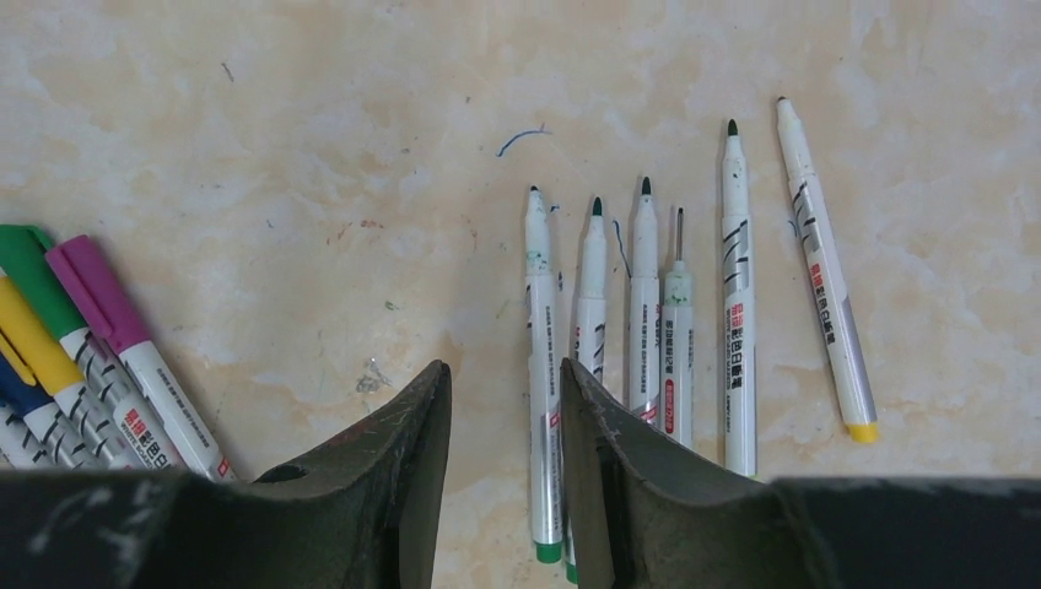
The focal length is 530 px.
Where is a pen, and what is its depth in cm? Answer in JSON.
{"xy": [804, 183], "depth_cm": 19.0}
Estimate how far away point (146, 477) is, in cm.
3.4
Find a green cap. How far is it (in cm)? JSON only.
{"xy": [27, 242], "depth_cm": 17.0}
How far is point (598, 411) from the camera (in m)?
0.103
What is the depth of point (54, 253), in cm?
16.7
